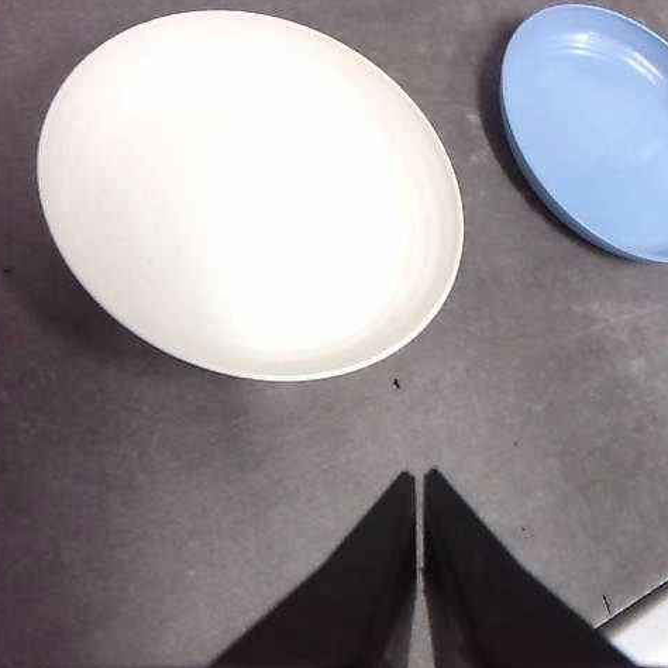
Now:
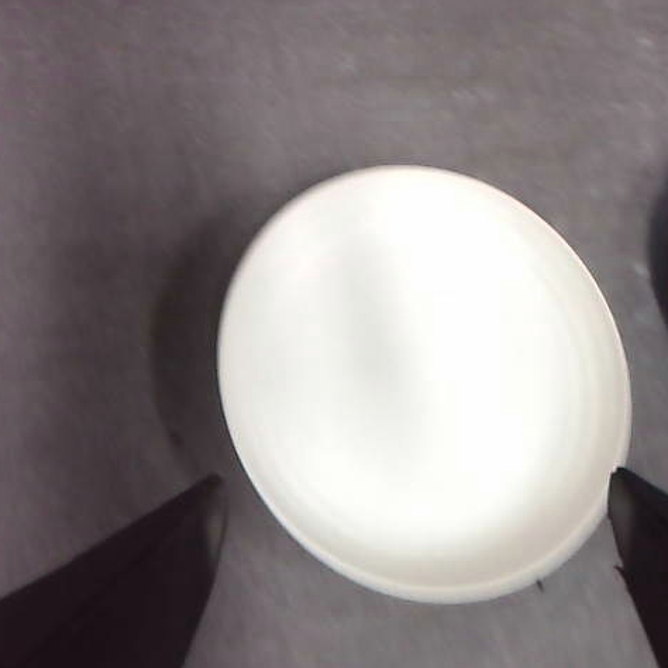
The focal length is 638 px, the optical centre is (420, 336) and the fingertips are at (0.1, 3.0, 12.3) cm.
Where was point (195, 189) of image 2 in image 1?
[8, 44]
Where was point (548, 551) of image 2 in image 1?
[398, 342]
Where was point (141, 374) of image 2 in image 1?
out of view
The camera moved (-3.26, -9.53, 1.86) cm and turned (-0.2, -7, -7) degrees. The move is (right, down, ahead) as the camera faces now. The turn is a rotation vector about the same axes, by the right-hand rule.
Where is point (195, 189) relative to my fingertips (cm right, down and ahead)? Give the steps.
Same point in image 1: (8, 44)
Lens distortion: small
Corrected for the turn = (8, 44) rotated by (0.2, 7, 7) degrees = (145, 19)
Disparity in y = 19 − 189 = -170 px
Pixels from centre = 19 − 336 = -317 px
Depth = (focal length × move down − pixels from centre × move ahead) ÷ disparity = (638 × (-9.53) − (-317) × 1.86) ÷ (-170) = (-6080.14 − (-589.62)) ÷ (-170) = -5490.52 ÷ (-170) = 32.3 cm
Right of the camera = (x − centre x) × depth ÷ focal length = (195 − 420) × 32.3 ÷ 638 = -11.4 cm
Down from the camera = (y − centre y) × depth ÷ focal length = (189 − 336) × 32.3 ÷ 638 = -7.4 cm
From the fingertips = (right, down, depth) − fingertips = (-11.4, -7.4, 32.3) − (0.1, 3.0, 12.3) = (-11.5, -10.4, 20.0) cm
Between the fingers? no
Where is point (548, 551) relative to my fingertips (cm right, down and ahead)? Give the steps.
Same point in image 1: (398, 342)
Lens distortion: small
Corrected for the turn = (398, 342) rotated by (0.2, 7, 7) degrees = (475, 342)
Disparity in y = 342 − 551 = -209 px
Pixels from centre = 342 − 336 = 6 px
Depth = (focal length × move down − pixels from centre × move ahead) ÷ disparity = (638 × (-9.53) − 6 × 1.86) ÷ (-209) = (-6080.14 − 11.16) ÷ (-209) = -6091.3 ÷ (-209) = 29.1 cm
Right of the camera = (x − centre x) × depth ÷ focal length = (548 − 420) × 29.1 ÷ 638 = 5.8 cm
Down from the camera = (y − centre y) × depth ÷ focal length = (551 − 336) × 29.1 ÷ 638 = 9.8 cm
From the fingertips = (right, down, depth) − fingertips = (5.8, 9.8, 29.1) − (0.1, 3.0, 12.3) = (5.7, 6.8, 16.8) cm
Between the fingers? no
